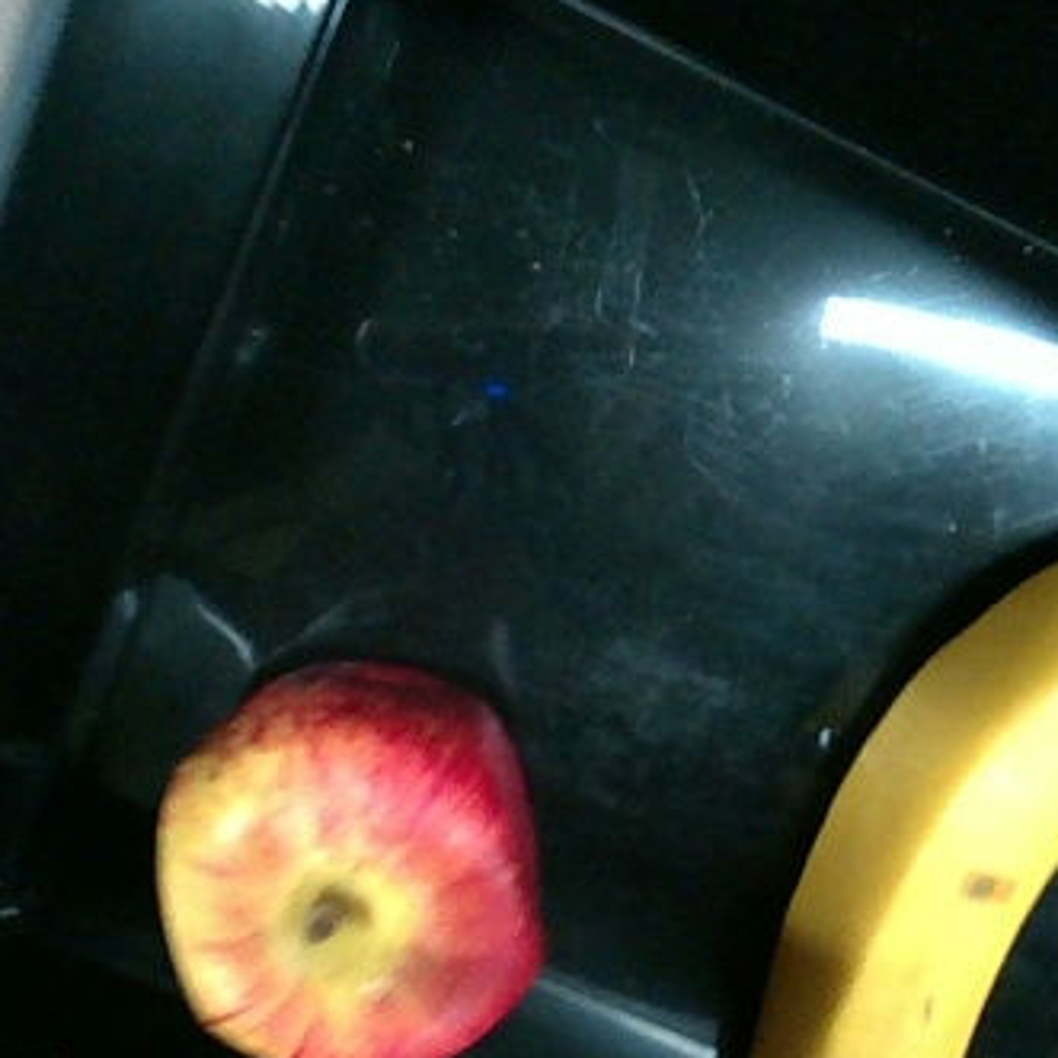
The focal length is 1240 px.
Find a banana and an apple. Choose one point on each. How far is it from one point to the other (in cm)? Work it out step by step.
Banana: at (1021, 816), depth ≈ 22.7 cm
Apple: at (353, 871), depth ≈ 20.2 cm
Gap in the image plane ≈ 11.9 cm
Depth gap = 22.7 − 20.2 = 2.5 cm
Total distance = √(gap in the image plane² + depth gap²) = √(11.9² + 2.5²) = 12.2 cm
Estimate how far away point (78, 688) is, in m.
0.26
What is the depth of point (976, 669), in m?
0.24
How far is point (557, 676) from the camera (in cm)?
26.0
